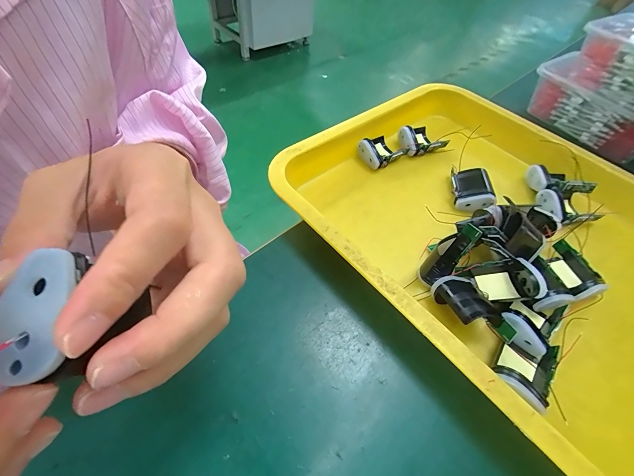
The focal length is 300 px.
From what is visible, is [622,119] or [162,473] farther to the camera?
[622,119]

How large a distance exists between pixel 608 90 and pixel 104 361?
1.714ft

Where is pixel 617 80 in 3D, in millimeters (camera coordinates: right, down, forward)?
(333, -174, 337)

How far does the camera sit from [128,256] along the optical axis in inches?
3.38

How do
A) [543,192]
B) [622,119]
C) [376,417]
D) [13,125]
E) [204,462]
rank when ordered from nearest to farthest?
1. [13,125]
2. [204,462]
3. [376,417]
4. [543,192]
5. [622,119]

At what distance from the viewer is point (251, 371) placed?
20.4 cm

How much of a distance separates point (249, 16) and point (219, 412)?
214.4 cm

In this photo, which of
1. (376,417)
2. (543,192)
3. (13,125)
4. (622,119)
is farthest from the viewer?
(622,119)

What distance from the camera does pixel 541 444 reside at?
16.5 centimetres

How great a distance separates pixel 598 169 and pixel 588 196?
3.0 cm

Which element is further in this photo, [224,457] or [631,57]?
[631,57]

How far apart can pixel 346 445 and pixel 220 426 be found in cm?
7.7

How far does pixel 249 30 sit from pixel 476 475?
7.295 feet

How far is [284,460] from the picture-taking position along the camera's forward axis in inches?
7.03

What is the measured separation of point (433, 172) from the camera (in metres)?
0.333

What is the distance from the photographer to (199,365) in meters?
0.200

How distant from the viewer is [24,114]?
5.99 inches

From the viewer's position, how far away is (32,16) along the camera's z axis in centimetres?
13.9

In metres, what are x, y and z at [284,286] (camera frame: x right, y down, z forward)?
(-0.026, 0.039, 0.245)

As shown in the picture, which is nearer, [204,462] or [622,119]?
[204,462]

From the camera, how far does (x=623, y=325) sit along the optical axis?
242mm

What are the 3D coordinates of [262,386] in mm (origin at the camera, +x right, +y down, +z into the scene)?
(-36, 98, 200)

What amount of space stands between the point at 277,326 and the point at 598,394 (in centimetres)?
23.1
